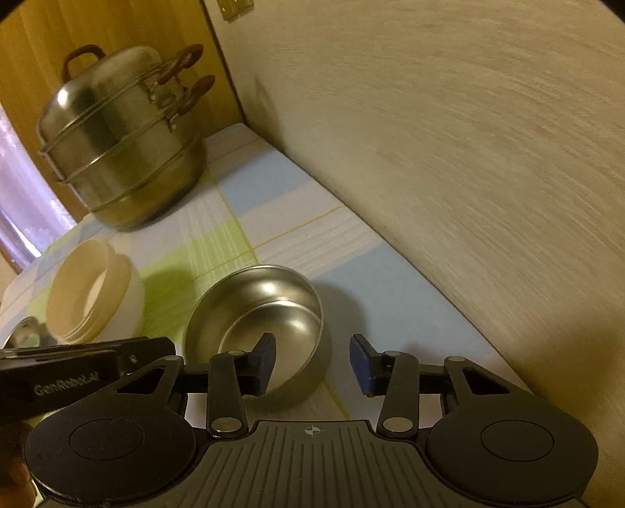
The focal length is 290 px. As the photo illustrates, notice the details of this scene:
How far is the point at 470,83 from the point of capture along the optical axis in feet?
0.35

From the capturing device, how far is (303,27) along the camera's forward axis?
0.20 meters

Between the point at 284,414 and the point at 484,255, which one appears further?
the point at 284,414

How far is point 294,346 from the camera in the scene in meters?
0.24

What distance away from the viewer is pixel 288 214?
1.158 feet

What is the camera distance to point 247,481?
0.134ft

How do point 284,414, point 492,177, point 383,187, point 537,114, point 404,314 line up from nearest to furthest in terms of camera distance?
point 537,114 → point 492,177 → point 284,414 → point 404,314 → point 383,187

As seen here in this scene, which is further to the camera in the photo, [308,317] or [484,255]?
[308,317]

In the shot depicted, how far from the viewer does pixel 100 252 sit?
26.4 centimetres

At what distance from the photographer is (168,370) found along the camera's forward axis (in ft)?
0.26

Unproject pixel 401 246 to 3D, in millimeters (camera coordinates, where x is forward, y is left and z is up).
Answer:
(282, -91, 25)

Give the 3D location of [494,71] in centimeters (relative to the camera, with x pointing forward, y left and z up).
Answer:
(9.0, -8.4, 9.1)

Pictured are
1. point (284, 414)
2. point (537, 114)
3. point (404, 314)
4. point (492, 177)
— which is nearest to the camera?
point (537, 114)

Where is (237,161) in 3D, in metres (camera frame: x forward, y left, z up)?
(0.483, 0.130, 0.194)

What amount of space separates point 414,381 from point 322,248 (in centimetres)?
23.4

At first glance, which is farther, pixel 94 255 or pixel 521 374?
pixel 94 255

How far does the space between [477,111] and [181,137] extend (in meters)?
0.42

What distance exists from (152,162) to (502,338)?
0.48m

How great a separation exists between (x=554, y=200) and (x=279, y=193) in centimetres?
33.4

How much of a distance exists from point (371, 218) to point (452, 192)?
145 mm

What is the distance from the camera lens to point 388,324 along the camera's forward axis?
0.23 metres

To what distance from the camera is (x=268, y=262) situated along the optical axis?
0.31 metres

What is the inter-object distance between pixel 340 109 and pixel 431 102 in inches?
4.84
